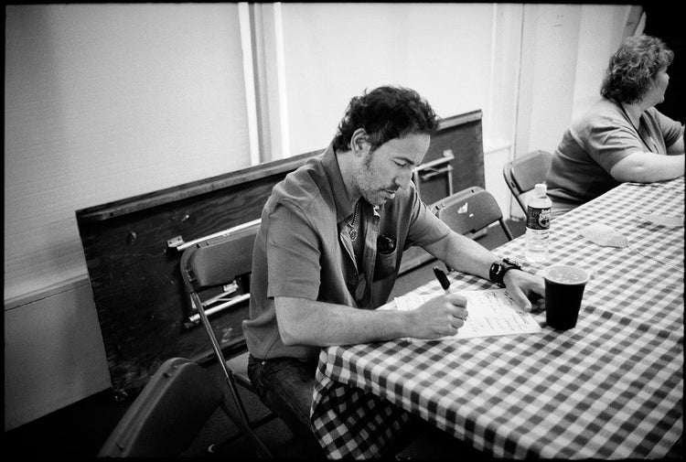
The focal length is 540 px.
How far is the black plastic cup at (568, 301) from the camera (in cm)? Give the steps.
Endpoints: (565, 265), (565, 330)
True size ≈ 17.7 cm
Apparent size = 330 - 265 = 65 px
Distance from the camera = focal length × true size / apparent size = 540 × 17.7 / 65 = 147.0 cm
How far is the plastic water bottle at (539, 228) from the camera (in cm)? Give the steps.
Endpoints: (539, 183), (536, 262)
True size ≈ 28.4 cm
Apparent size = √((539 - 536)² + (262 - 183)²) = 79 px
Distance from the camera = focal length × true size / apparent size = 540 × 28.4 / 79 = 194.1 cm
